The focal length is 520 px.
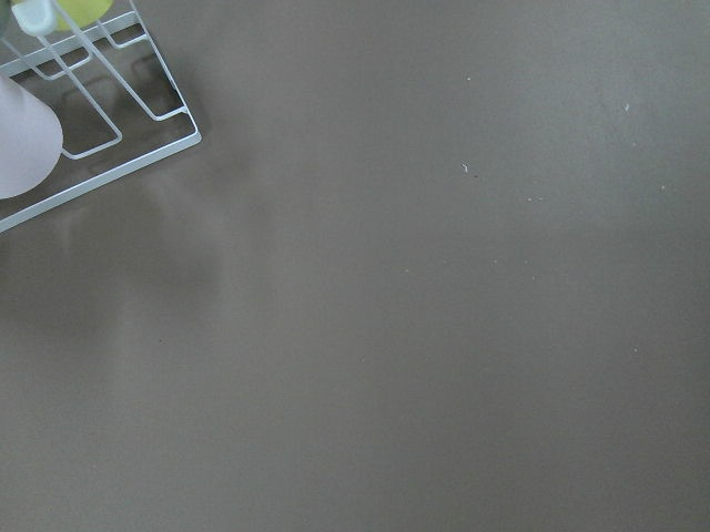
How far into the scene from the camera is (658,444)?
402mm

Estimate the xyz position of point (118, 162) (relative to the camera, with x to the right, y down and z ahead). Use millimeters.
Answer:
(-197, -89, 429)

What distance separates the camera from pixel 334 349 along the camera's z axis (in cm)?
40.5

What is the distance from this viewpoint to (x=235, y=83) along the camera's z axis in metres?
0.45

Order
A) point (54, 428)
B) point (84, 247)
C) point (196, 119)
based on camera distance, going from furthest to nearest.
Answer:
point (196, 119), point (84, 247), point (54, 428)

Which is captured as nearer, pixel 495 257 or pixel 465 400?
pixel 465 400

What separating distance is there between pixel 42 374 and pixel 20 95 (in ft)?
0.66

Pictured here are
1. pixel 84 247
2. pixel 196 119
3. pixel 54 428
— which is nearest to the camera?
pixel 54 428

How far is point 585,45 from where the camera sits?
481 millimetres

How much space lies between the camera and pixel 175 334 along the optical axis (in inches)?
15.81

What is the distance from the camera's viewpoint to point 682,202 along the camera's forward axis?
0.45 metres

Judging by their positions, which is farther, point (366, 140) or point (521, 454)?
point (366, 140)

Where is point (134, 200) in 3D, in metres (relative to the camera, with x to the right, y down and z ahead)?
(-0.181, -0.057, 0.424)

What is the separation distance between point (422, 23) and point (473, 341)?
0.964 feet

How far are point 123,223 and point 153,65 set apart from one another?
14.4cm

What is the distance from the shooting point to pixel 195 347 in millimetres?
400

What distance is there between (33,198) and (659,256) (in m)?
0.52

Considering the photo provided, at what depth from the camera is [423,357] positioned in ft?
1.34

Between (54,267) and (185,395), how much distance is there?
0.483 feet

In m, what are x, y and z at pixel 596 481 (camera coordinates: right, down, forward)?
(0.184, 0.163, 0.394)

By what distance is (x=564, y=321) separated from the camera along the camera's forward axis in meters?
0.42

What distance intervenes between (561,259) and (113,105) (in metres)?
0.40
